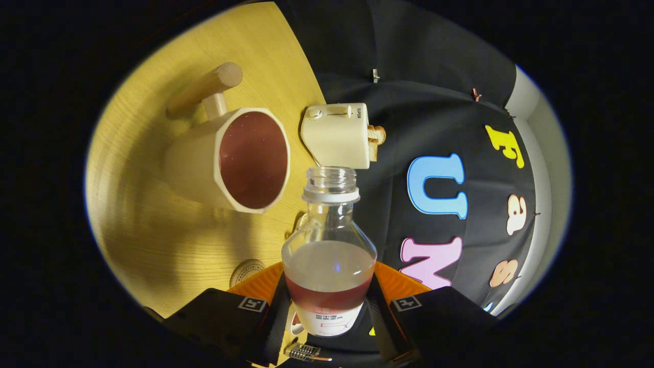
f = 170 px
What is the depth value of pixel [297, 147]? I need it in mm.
~376 mm
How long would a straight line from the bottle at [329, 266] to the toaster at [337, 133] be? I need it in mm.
~322 mm
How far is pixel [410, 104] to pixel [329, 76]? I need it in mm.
~506 mm
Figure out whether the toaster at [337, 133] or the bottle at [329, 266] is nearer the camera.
the bottle
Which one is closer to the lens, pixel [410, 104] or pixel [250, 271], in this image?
pixel [250, 271]
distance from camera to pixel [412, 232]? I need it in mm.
~579 mm
